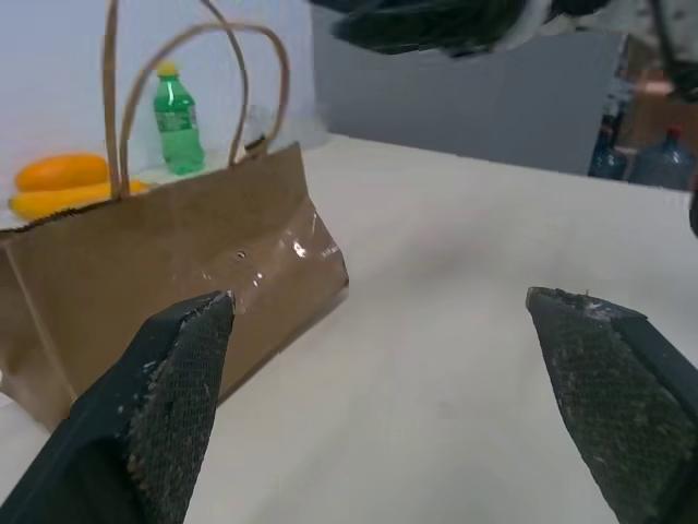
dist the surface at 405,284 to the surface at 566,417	0.302 meters
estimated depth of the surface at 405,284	0.386 meters
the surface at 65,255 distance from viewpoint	0.195 meters
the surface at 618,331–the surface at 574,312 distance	0.011 meters
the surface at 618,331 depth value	0.072 meters
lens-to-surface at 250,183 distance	0.280 meters
